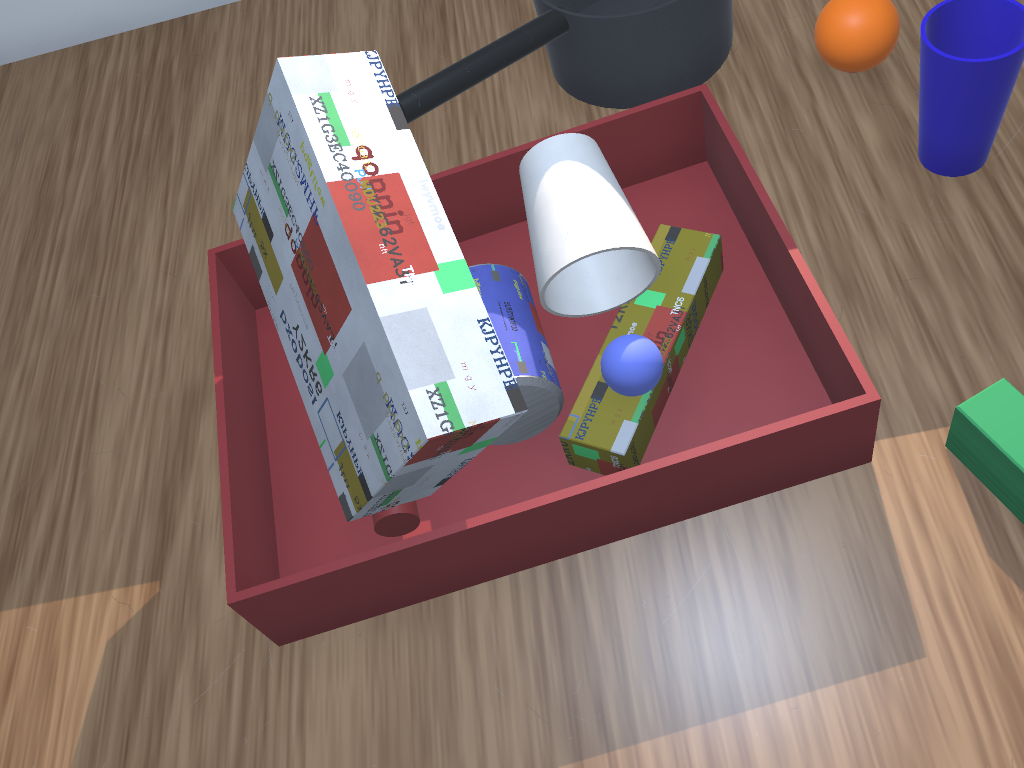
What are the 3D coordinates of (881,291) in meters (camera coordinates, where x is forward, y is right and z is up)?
(0.696, 0.260, 0.065)

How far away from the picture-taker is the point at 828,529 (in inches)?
23.99

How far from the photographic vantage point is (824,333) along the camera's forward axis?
0.617 m

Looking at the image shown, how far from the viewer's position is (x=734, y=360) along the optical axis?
68.8 centimetres

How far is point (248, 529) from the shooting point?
64.4cm

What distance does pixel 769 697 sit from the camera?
563 mm

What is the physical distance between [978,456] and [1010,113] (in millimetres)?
319

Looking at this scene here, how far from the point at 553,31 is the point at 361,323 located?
1.269 ft

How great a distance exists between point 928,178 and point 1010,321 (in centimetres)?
14.0

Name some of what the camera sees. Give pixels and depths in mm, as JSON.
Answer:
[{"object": "box", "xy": [673, 325], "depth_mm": 668}, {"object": "cup", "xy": [582, 227], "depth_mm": 627}]

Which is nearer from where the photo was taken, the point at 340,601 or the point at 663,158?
the point at 340,601

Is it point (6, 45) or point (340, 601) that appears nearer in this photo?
point (340, 601)

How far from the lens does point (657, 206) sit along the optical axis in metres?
0.782

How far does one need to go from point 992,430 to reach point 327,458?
0.396m

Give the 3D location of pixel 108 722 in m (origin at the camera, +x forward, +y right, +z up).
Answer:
(0.645, -0.263, -0.220)

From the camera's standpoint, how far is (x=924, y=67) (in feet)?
2.219

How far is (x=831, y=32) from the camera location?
2.574ft
